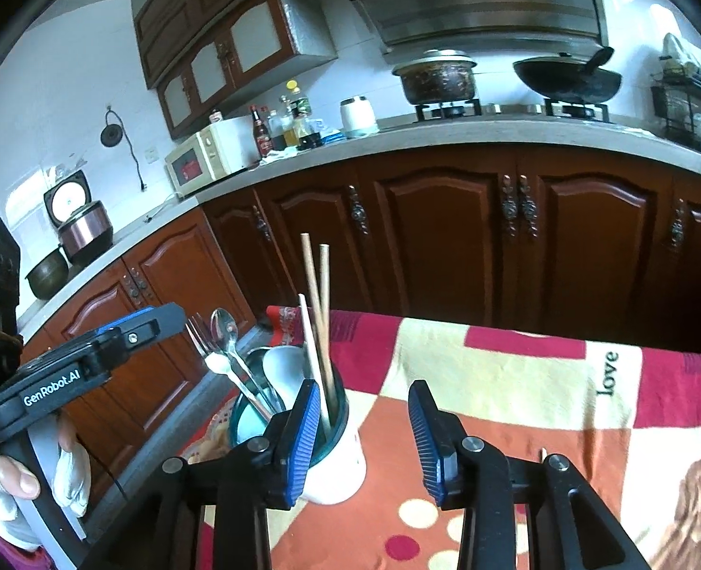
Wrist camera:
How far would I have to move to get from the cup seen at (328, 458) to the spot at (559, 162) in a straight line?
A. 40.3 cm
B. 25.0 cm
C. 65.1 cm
C
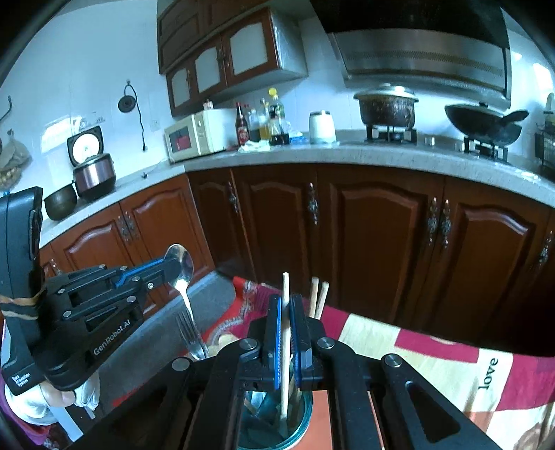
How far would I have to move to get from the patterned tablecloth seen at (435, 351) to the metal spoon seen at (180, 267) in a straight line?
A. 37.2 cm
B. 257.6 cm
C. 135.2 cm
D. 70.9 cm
A
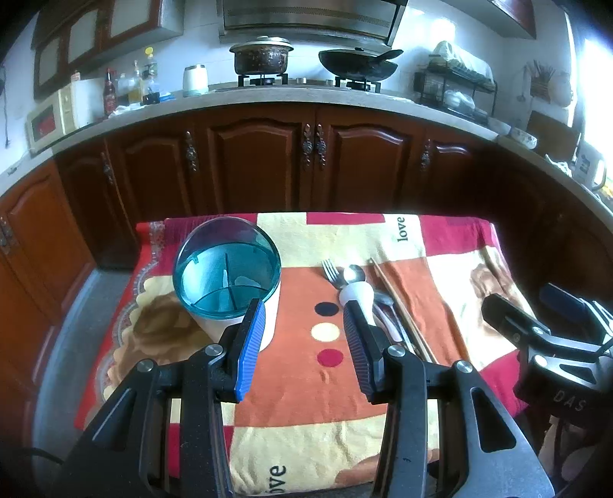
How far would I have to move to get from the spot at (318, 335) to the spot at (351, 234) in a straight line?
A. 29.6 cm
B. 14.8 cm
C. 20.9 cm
C
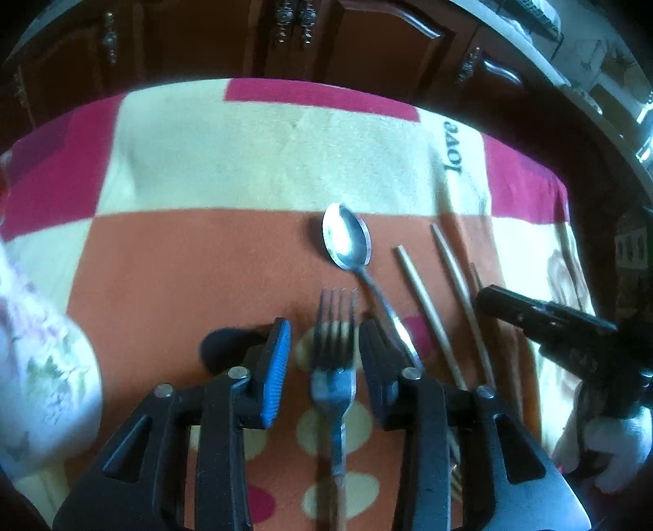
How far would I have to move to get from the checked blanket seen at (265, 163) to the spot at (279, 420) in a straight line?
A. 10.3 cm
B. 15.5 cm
B
